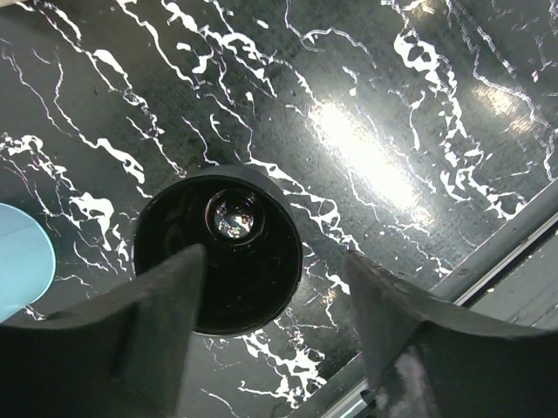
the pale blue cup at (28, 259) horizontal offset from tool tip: left by 0.217 meters
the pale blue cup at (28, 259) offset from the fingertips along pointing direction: 0.074 meters
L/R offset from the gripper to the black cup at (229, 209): left by 0.040 meters
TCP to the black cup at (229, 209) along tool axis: 0.100 meters
